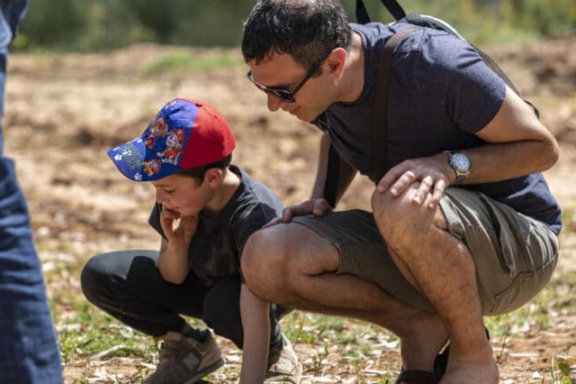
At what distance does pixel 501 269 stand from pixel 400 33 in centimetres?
86

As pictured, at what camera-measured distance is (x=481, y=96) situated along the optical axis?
6.41 m

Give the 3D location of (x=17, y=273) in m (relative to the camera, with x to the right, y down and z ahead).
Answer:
(-0.64, 0.19, 4.76)

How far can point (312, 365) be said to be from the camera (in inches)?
324

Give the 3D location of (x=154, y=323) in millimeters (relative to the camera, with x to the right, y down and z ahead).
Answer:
(-508, 497, 7652)

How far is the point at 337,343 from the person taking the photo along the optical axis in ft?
29.1

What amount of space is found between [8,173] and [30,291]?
0.29 metres

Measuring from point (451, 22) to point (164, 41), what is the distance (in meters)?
6.11

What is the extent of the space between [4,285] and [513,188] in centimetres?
277

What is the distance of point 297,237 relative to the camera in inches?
271

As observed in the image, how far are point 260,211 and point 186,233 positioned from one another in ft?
0.92

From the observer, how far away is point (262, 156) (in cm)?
1798

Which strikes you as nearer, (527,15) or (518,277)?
(518,277)

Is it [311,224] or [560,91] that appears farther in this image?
[560,91]

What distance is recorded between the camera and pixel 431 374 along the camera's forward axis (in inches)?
274

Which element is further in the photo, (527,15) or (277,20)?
(527,15)

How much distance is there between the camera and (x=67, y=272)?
38.2ft

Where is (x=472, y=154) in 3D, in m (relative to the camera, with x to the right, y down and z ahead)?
(0.60, -0.12, 6.55)

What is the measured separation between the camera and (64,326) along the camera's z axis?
31.0 ft

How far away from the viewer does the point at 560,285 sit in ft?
35.2

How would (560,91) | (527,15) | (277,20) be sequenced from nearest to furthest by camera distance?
1. (277,20)
2. (560,91)
3. (527,15)

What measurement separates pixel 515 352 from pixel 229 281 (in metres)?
1.75

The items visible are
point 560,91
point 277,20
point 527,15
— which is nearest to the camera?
point 277,20
